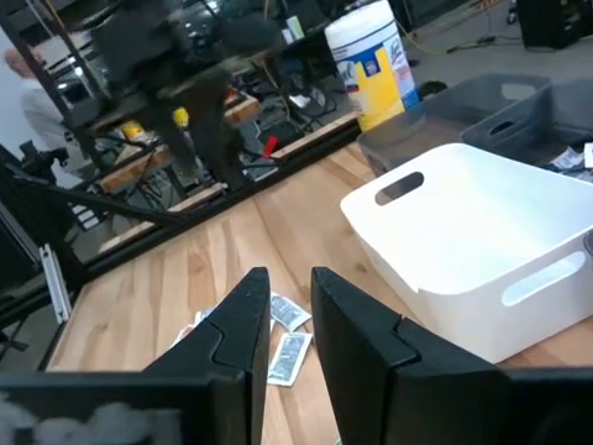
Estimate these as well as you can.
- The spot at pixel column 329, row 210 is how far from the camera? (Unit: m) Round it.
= 0.60
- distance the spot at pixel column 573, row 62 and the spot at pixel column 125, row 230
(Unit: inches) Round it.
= 120
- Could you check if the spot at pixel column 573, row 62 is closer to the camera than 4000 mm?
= Yes.
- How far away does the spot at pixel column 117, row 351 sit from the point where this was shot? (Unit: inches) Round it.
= 20
